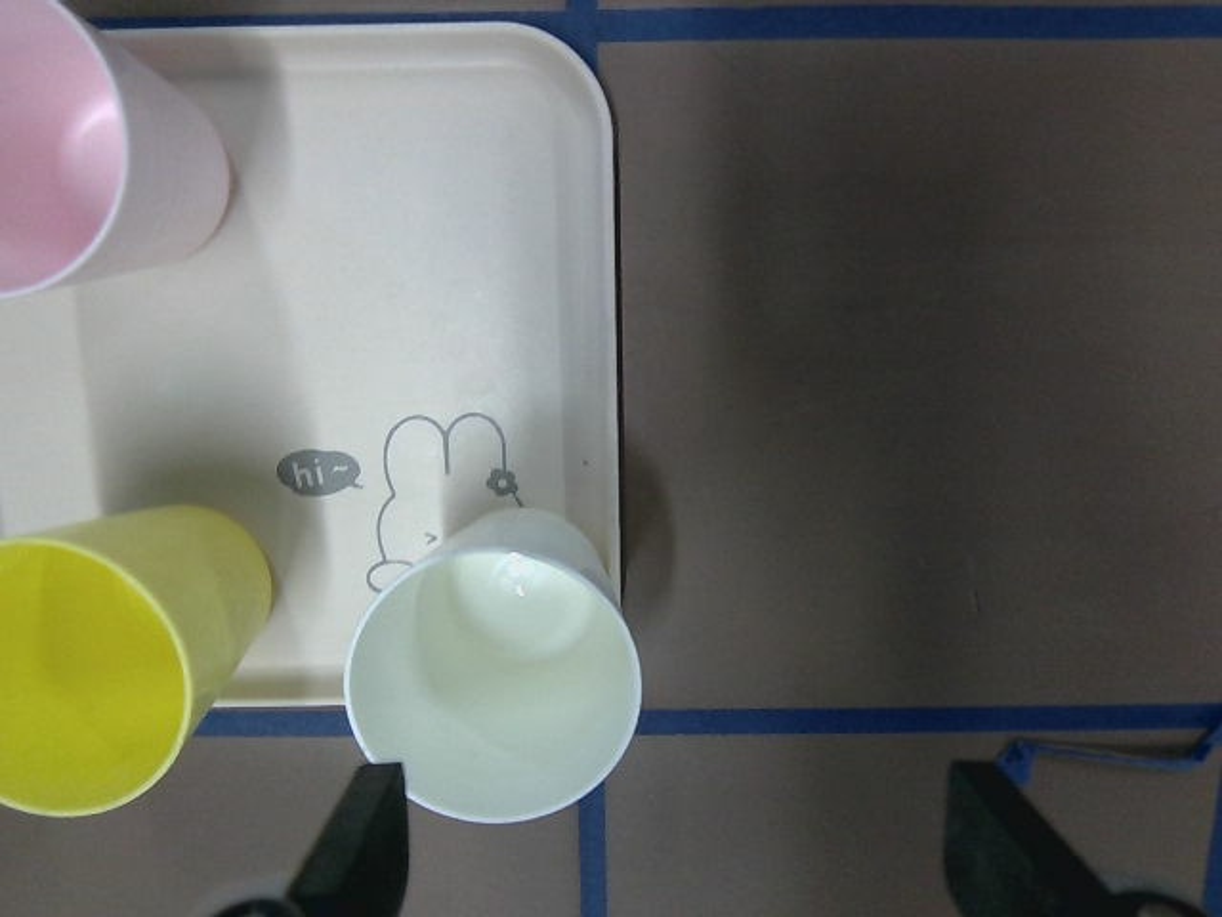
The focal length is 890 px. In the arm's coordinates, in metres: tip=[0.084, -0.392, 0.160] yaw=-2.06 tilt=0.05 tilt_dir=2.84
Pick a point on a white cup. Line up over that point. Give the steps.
White cup: at (493, 669)
Where the gripper would land: (650, 556)
Offset right in the image ~ -0.055 m
Offset up in the image ~ -0.037 m
Image right, in the arm's axes = (cos(yaw), sin(yaw)) = (cos(-2.06), sin(-2.06)) = (-0.470, -0.883)
Image up, in the arm's axes = (-sin(yaw), cos(yaw)) = (0.883, -0.470)
Move = offset right * image right + offset up * image up = -0.055 * (-0.470, -0.883) + (-0.037) * (0.883, -0.470) = (-0.007, 0.066) m
New position = tip + move = (0.084, -0.392) + (-0.007, 0.066) = (0.077, -0.326) m
Distance to move = sqrt((-0.007)**2 + 0.066**2) = 0.066 m
Lined up already (within 0.02 m)? 0.066 >= 0.02, so no
